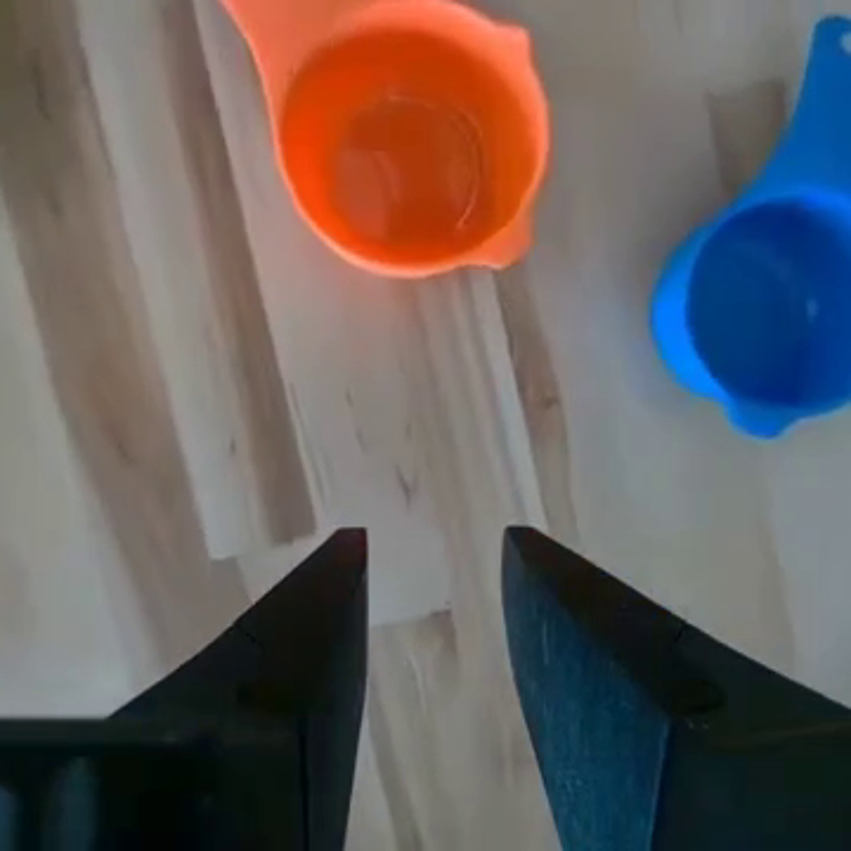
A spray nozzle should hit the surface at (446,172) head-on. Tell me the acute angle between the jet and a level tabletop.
89 deg
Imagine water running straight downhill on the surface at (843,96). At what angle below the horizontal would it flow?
14 deg
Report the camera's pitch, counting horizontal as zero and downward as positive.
84 deg
